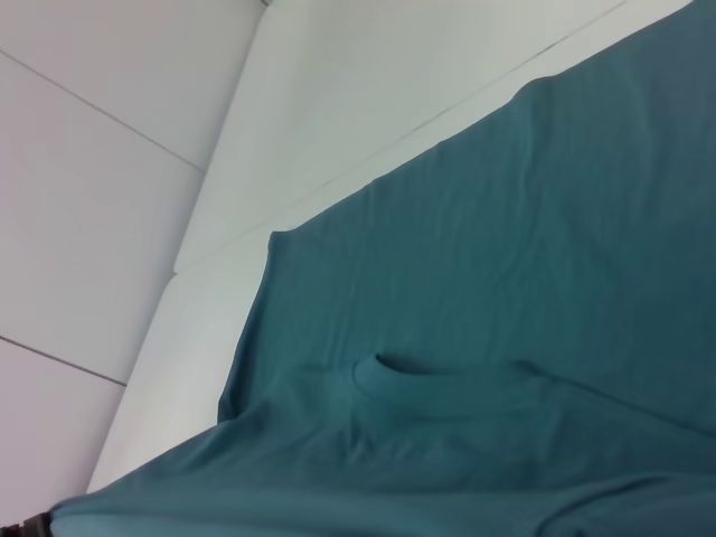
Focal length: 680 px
Q: Which of these is closer to the viewer: the point at (166, 46) or the small raised pleat at (386, 375)?
A: small raised pleat at (386, 375)
Q: Which of these is closer to the viewer: the point at (163, 153) or the point at (369, 439)?
A: point at (369, 439)
Q: Which of these is closer to the viewer: the point at (470, 340) or the point at (676, 382)?
A: point at (676, 382)
